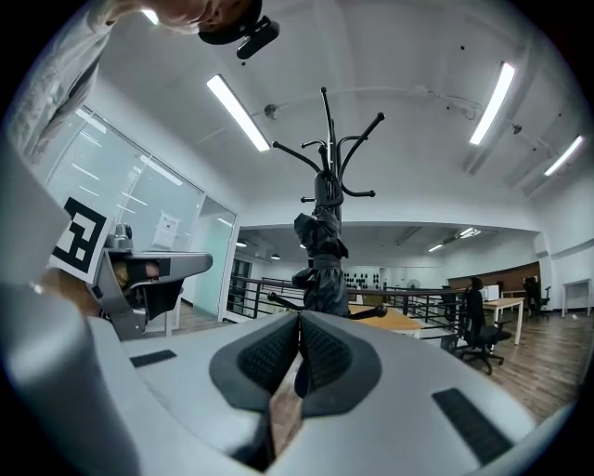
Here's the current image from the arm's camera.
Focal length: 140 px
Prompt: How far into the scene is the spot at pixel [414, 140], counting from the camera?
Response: The depth is 1.698 m.

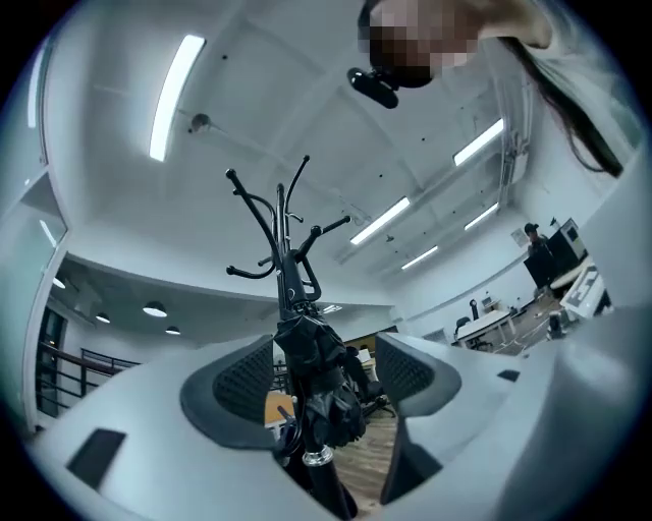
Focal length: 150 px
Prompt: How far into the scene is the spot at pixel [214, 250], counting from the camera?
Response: The depth is 2.186 m.

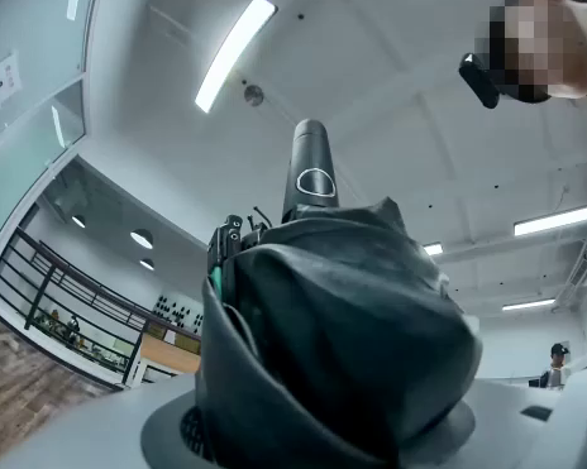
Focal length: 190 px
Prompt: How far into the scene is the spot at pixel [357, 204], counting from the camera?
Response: The depth is 3.337 m.

